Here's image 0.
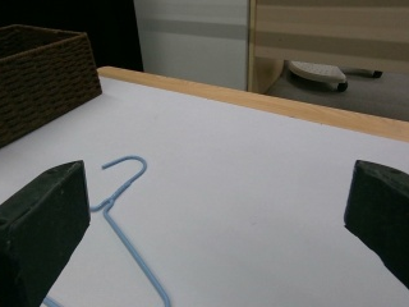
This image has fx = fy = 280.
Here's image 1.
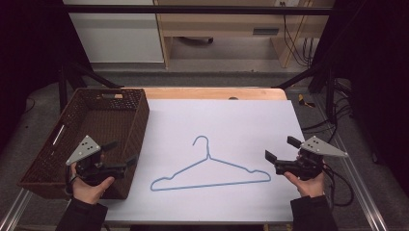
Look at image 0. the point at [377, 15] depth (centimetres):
112.2
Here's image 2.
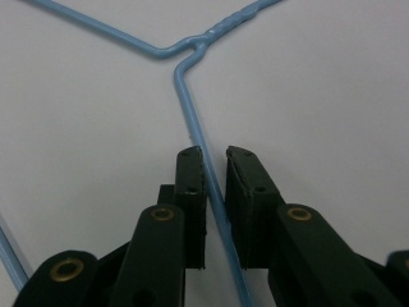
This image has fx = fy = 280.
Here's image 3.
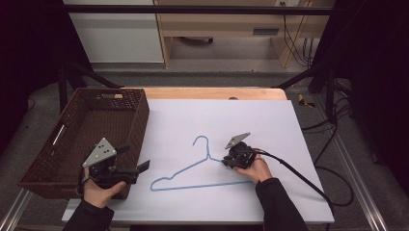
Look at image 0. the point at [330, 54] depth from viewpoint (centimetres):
128.2
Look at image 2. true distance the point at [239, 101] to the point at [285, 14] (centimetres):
5.3
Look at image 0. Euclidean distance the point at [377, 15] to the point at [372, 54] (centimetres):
14.7
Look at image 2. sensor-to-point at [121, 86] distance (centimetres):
12.2
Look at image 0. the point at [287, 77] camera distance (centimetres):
193.3
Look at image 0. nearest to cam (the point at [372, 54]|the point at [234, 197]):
point at [234, 197]
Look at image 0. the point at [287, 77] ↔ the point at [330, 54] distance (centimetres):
65.5
